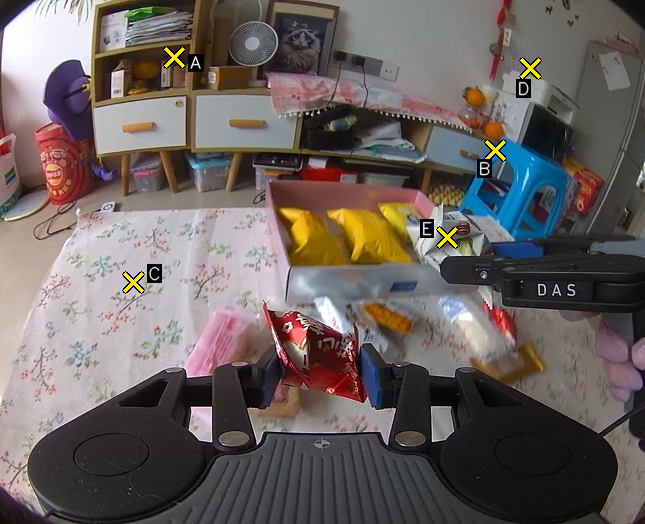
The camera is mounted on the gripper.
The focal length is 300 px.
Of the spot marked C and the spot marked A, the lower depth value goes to the spot marked C.
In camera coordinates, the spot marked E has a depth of 7.6 inches.
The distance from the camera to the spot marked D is 43.2 inches.
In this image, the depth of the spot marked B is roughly 40.9 inches.
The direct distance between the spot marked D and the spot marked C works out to 79.5 inches.
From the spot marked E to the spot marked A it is 47.7 inches.
